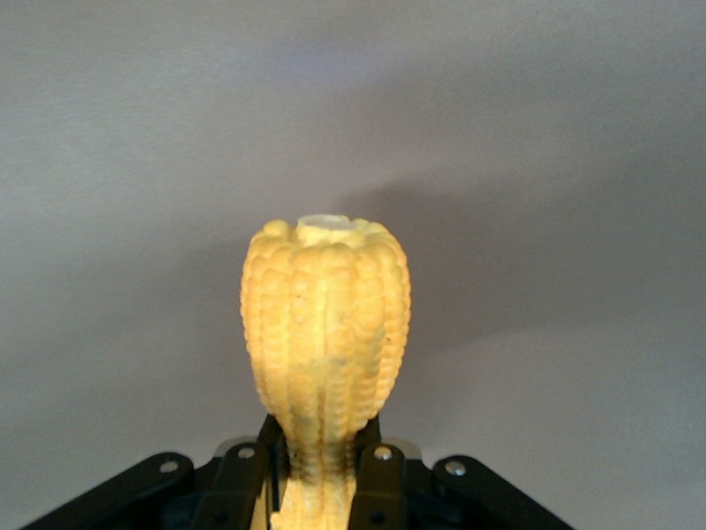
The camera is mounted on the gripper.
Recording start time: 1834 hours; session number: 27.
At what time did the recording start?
The recording started at 1834 hours.
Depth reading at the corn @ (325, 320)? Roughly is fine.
Roughly 0.12 m
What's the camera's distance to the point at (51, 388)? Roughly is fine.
Roughly 0.22 m
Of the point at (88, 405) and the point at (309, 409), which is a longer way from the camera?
The point at (88, 405)
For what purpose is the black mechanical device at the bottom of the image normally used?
It is normally used for gripping and holding objects.
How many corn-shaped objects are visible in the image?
There is one corn-shaped object visible.
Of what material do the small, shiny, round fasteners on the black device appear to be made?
Metal
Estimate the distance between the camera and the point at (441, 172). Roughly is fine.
Roughly 0.19 m
